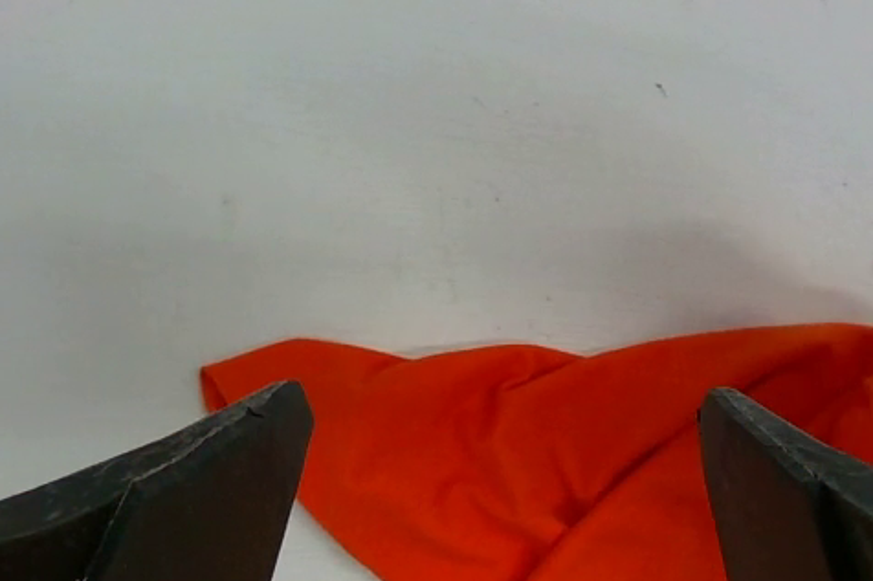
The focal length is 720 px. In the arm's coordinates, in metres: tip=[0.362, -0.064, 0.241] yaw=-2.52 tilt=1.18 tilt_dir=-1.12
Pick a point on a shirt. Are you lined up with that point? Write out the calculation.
Shirt: pixel (595, 462)
Going straight down, the gripper lands at: (352, 465)
Offset right in the picture ≈ 0.126 m
Offset up in the picture ≈ 0.004 m
Picture right, in the arm's axes = (cos(yaw), sin(yaw)) = (cos(-2.52), sin(-2.52)) = (-0.813, -0.582)
Picture up, in the arm's axes = (-sin(yaw), cos(yaw)) = (0.582, -0.813)
Move = offset right * picture right + offset up * picture up = 0.126 * (-0.813, -0.582) + 0.004 * (0.582, -0.813) = (-0.100, -0.077) m
New position = tip + move = (0.362, -0.064) + (-0.100, -0.077) = (0.262, -0.141) m
Distance to move = sqrt((-0.100)^2 + (-0.077)^2) = 0.126 m
Lined up (within 0.02 m)? 0.126 >= 0.02, so no
